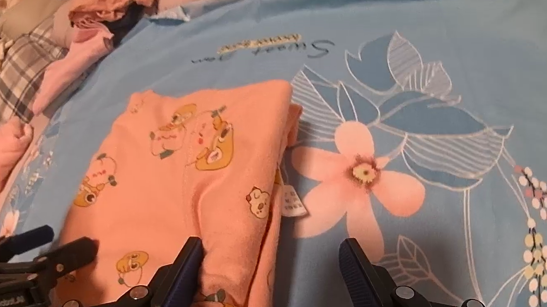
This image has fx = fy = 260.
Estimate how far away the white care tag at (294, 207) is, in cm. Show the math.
Physical size ≈ 1.7 cm
Edges: (294, 189), (294, 217)
Apparent size = 217 − 189 = 28 px
Depth = focal length × physical size ÷ apparent size = 260 × 1.7 ÷ 28 = 15.8 cm
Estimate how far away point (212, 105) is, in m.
0.151
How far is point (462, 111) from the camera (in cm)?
14.2
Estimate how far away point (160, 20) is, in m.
0.390
